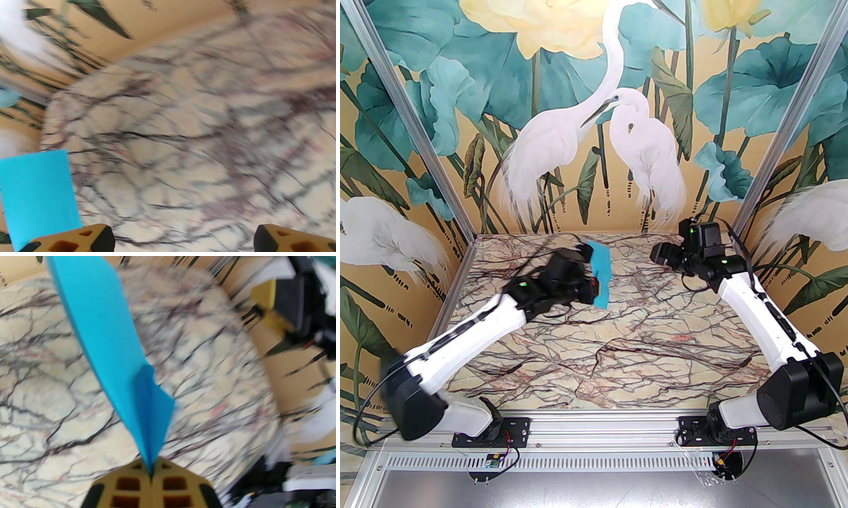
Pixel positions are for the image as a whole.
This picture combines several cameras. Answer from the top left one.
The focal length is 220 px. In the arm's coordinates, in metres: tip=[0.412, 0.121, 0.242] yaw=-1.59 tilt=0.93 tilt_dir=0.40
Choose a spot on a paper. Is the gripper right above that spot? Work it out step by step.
Paper: at (38, 193)
Spot straight below the gripper: (265, 209)
Offset right in the picture ≈ -0.181 m
Offset up in the picture ≈ 0.013 m
Picture right, in the arm's axes = (cos(yaw), sin(yaw)) = (cos(-1.59), sin(-1.59)) = (-0.019, -1.000)
Picture up, in the arm's axes = (-sin(yaw), cos(yaw)) = (1.000, -0.019)
Move = offset right × picture right + offset up × picture up = -0.181 × (-0.019, -1.000) + 0.013 × (1.000, -0.019) = (0.016, 0.181) m
New position = tip + move = (0.412, 0.121) + (0.016, 0.181) = (0.428, 0.302) m
Distance to move = √(0.016² + 0.181²) = 0.182 m
Lined up (within 0.02 m)? 0.182 ≥ 0.02, so no
